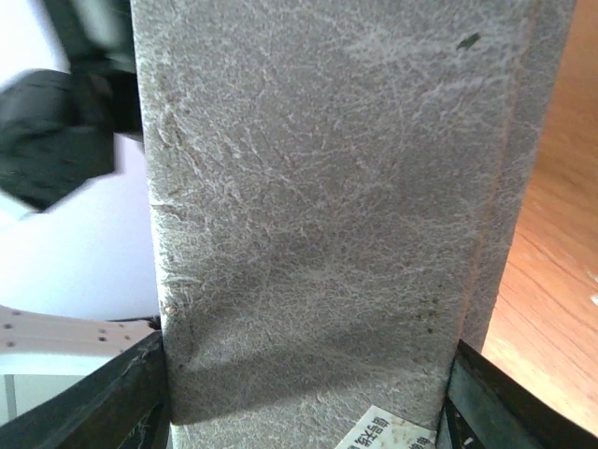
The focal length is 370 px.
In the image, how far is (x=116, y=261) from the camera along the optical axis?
759 millimetres

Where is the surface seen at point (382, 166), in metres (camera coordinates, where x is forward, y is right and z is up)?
(0.068, 0.016, 0.010)

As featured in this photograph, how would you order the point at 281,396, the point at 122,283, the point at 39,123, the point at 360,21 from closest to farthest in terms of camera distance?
the point at 360,21
the point at 281,396
the point at 39,123
the point at 122,283

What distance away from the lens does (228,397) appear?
3.29 inches

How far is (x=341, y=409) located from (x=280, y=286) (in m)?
0.034

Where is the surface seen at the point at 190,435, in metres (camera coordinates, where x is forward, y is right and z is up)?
(0.088, -0.026, -0.051)

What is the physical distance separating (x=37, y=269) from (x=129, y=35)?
2.343 ft

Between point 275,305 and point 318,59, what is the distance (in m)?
0.048

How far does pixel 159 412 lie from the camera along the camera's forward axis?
89 mm

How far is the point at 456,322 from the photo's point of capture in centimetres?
7.7

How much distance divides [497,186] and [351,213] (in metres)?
0.031

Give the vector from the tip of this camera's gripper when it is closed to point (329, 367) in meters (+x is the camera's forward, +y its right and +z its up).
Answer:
(-0.015, 0.005, 0.001)

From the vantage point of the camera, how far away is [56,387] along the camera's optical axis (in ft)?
3.490

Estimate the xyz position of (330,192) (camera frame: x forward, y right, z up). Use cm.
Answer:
(6.9, 0.6, 0.6)

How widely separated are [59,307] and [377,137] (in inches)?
35.95

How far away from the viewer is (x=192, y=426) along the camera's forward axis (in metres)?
0.086

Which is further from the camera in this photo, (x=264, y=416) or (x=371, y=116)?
(x=264, y=416)

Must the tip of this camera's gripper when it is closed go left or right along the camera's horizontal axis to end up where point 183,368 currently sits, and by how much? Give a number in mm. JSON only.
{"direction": "left", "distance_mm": 27}

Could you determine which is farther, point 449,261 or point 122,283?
point 122,283

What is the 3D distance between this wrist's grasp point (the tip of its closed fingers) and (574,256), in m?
0.162

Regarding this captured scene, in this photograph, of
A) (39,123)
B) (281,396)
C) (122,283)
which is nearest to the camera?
(281,396)

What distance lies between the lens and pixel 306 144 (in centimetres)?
6.7

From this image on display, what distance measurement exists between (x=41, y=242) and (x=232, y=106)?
0.800 metres

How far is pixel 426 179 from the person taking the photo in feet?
0.225

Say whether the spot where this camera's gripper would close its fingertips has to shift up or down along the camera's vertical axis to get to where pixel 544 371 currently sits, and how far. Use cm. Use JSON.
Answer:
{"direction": "down", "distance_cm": 4.6}

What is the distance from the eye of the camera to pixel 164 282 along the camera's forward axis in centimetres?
7.5
